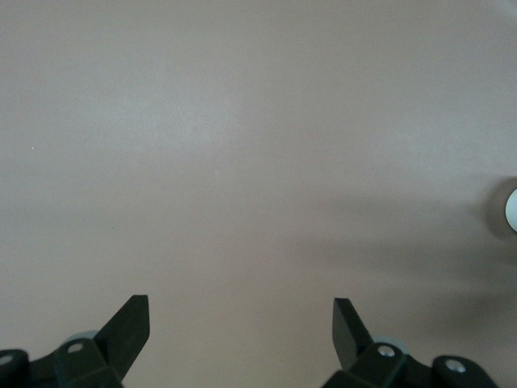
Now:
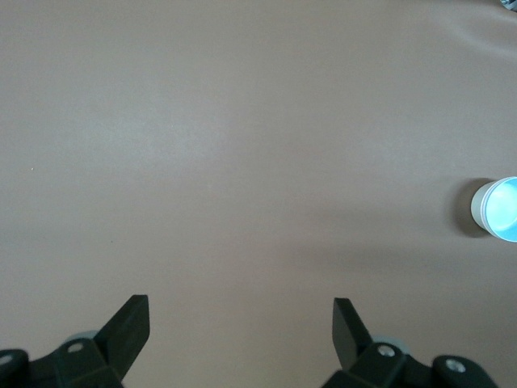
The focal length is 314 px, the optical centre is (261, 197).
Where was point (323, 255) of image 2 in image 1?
[337, 253]
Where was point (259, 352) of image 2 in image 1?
[263, 352]
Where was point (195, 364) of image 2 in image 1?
[195, 359]
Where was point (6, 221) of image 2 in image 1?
[5, 201]
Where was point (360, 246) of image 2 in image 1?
[378, 246]
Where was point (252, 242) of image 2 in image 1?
[260, 235]
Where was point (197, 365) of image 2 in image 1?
[198, 361]
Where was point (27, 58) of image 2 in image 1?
[28, 29]
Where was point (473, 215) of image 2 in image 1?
[508, 217]
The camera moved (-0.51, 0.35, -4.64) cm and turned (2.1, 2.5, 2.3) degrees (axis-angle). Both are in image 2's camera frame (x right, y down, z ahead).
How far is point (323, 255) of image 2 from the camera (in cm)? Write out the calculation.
Match in image 1: (337, 253)
Lens distortion: small
With the camera's turn undone = (337, 253) rotated by (-2.1, -2.5, -2.3) degrees = (326, 262)
Shift in y = 262 − 255 = 7 px, too small to triangulate
Depth by eye ≈ 61.9 cm
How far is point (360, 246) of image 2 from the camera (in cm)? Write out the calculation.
Match in image 1: (378, 246)
Lens distortion: small
With the camera's turn undone = (378, 246) rotated by (-2.1, -2.5, -2.3) degrees = (365, 253)
Shift in y = 253 − 246 = 7 px, too small to triangulate
Depth by eye ≈ 61.9 cm
